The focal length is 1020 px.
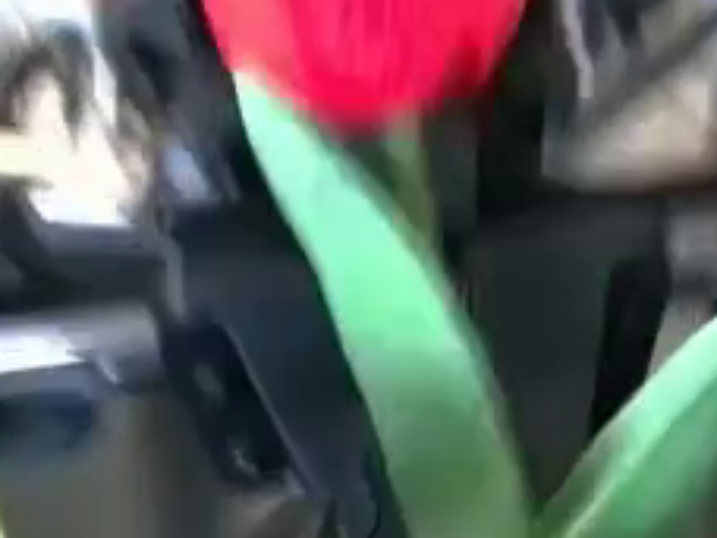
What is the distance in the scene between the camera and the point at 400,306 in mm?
121

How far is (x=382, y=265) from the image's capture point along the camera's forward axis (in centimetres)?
12.1

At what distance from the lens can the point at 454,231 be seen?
0.139m

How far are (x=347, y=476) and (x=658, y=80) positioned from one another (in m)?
0.484

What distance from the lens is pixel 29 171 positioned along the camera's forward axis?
2.120 feet

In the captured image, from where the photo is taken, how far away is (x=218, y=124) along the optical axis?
147mm

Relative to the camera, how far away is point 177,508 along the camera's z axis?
0.363 metres

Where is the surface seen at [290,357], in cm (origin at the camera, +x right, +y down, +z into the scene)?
(-0.8, 1.2, 13.2)

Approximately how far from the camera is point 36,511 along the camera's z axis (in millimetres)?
355

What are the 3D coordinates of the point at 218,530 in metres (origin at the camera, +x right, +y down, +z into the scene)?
(-0.048, 0.091, 0.353)

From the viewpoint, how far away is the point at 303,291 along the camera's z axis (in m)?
0.133

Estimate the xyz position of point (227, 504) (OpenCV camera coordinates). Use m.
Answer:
(-0.046, 0.085, 0.366)

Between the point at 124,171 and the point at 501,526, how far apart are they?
548 millimetres

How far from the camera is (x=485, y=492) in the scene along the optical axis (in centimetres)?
11.6
